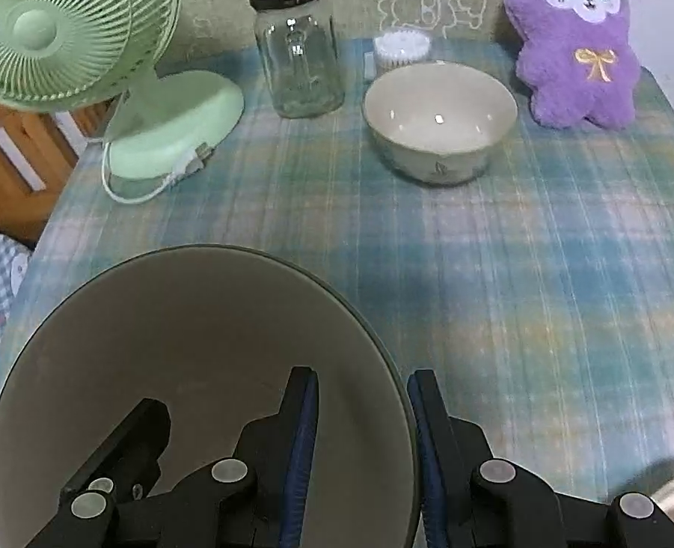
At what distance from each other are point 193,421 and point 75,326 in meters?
0.051

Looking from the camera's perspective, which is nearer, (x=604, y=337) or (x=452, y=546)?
(x=452, y=546)

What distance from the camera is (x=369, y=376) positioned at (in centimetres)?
10.9

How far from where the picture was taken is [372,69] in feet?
1.428

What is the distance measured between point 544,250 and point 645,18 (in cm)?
38.1

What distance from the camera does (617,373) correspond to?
0.274m

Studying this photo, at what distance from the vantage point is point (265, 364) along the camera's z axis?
13.9 centimetres

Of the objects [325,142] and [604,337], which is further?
[325,142]

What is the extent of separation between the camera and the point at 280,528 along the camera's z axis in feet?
0.226

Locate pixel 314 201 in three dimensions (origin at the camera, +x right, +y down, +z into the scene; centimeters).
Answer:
(-1.9, -6.2, 39.1)

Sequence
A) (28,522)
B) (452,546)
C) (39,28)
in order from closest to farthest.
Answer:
(452,546) → (28,522) → (39,28)

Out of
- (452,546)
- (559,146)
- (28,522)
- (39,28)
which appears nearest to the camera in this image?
(452,546)

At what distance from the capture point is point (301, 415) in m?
0.097

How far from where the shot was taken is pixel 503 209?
36.2 centimetres

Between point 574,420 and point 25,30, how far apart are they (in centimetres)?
46.6

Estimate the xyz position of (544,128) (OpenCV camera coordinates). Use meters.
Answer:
(0.205, -0.145, 0.409)

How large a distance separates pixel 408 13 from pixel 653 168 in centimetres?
32.2

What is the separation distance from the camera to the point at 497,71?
46.3cm

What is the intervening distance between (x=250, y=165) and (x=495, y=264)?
0.794 ft

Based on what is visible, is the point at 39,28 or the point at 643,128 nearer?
the point at 39,28

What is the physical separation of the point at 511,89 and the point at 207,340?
1.445ft

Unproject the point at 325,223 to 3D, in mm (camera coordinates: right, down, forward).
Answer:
(-10, -41, 377)

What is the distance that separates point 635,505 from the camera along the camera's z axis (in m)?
0.061
